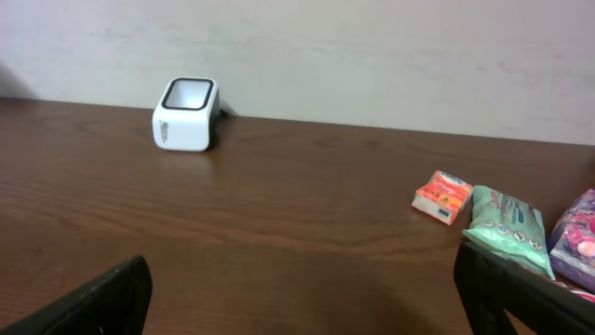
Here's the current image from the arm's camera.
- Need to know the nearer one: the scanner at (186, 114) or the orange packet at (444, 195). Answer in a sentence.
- Depth-wise, of the scanner at (186, 114) and the orange packet at (444, 195), the nearer is the orange packet.
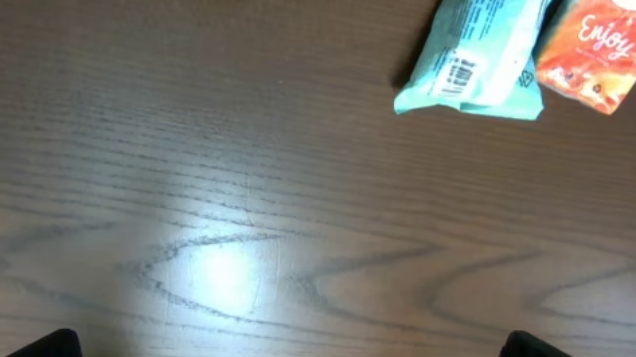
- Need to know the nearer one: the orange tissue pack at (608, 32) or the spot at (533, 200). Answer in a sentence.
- Depth-wise, of the orange tissue pack at (608, 32) and the spot at (533, 200), the nearer is the orange tissue pack at (608, 32).
